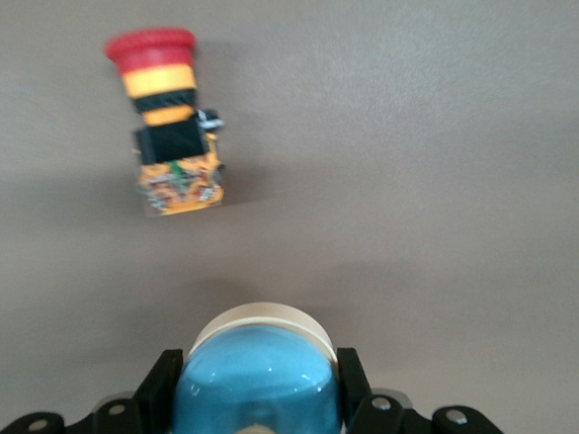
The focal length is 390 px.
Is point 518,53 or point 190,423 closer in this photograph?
point 190,423

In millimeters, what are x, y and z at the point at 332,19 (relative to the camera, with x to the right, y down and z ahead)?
(20, -94, 186)

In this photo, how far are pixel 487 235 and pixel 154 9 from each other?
0.202 m

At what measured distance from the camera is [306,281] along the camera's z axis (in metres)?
0.211

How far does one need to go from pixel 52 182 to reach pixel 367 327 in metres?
0.184

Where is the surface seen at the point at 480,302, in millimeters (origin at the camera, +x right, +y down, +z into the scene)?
(106, 48, 216)

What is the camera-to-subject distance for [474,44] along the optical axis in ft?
0.621

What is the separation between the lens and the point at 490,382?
22.7 centimetres

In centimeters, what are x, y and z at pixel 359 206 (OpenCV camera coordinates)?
(3.6, -0.5, 20.4)

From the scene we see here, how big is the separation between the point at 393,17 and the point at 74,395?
0.266 meters

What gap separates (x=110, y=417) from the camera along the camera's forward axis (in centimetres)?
10.6

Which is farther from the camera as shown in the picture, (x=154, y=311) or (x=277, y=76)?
(x=154, y=311)

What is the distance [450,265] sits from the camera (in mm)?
212

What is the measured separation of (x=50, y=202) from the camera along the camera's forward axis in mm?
200

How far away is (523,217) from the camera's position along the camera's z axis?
0.207 metres

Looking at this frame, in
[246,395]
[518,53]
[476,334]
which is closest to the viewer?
[246,395]

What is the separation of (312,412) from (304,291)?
0.314 feet

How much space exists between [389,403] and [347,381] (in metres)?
0.019

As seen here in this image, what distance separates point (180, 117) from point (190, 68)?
0.022 meters

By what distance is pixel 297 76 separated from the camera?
0.626 feet

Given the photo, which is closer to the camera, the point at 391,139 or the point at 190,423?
the point at 190,423

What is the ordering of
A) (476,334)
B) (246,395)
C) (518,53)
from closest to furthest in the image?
(246,395), (518,53), (476,334)

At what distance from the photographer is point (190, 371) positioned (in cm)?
12.8
